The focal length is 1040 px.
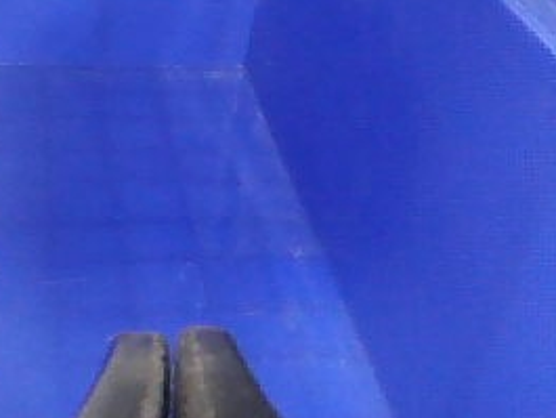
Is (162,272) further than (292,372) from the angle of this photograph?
Yes

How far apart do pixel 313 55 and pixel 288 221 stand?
7.9 centimetres

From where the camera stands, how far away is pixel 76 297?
1.398 feet

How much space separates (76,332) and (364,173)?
0.132 metres

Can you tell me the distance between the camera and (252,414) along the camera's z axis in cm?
9.7

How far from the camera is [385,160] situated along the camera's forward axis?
40.7cm

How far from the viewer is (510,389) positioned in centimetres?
31.4

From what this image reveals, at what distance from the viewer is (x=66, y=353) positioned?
1.304 ft

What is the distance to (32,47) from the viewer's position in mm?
578

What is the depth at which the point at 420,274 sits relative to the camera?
374 millimetres

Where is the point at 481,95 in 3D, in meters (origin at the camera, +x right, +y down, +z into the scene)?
(0.063, -0.036, 0.332)

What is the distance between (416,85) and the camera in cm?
38.0

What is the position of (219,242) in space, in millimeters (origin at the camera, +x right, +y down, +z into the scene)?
(-26, 15, 471)

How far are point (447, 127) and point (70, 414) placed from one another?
16.6cm

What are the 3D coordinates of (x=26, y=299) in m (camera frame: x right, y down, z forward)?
(-0.103, 0.037, 0.420)

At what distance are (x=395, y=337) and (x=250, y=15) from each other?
26.2cm

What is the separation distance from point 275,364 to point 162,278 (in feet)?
0.216

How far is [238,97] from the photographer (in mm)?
584
